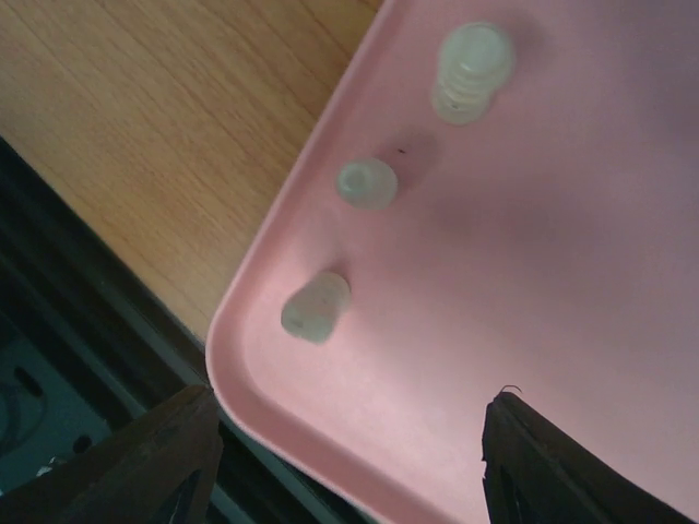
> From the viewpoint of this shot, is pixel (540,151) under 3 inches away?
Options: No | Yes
No
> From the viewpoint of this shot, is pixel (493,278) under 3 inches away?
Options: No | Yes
No
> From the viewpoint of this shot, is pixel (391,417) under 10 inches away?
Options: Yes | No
Yes
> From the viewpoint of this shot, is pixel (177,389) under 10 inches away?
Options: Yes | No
Yes
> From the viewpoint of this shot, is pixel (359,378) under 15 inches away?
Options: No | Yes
Yes
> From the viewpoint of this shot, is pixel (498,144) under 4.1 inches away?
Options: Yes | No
No
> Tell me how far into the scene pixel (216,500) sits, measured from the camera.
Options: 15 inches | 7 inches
7 inches
